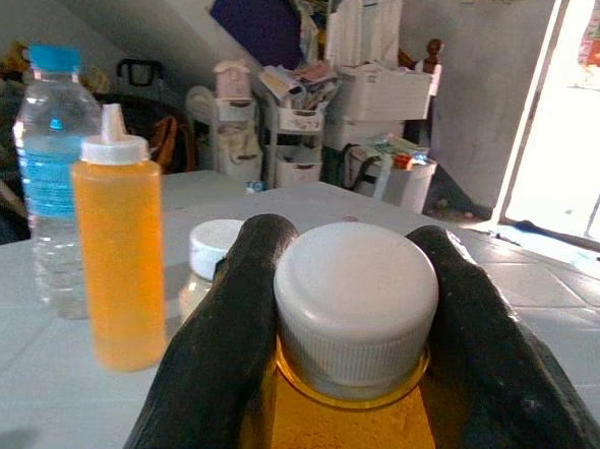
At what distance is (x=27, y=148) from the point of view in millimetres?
298

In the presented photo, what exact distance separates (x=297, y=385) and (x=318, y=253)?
0.022 meters

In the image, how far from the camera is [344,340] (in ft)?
0.199

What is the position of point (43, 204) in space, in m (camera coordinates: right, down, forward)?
(-0.192, -0.015, 0.311)

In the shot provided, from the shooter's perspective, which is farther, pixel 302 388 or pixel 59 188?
pixel 59 188

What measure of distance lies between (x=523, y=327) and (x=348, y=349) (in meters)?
0.027

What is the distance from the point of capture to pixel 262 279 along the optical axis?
0.223ft

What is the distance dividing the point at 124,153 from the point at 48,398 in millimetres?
164

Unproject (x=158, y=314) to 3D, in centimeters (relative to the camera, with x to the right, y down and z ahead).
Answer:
(-10.3, 6.6, 30.2)

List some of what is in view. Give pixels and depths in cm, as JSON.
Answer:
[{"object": "white cap", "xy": [355, 301], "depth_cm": 6.4}]

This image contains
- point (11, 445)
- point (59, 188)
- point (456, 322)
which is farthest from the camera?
point (59, 188)

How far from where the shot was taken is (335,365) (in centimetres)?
6.3

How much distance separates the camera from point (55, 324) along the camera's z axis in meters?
0.335

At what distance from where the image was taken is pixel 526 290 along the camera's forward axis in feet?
1.561

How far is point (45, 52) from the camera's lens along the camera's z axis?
29.5 cm

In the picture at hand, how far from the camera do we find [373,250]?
2.86 inches

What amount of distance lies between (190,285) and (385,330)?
0.587 feet

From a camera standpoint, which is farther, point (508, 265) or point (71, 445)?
point (508, 265)
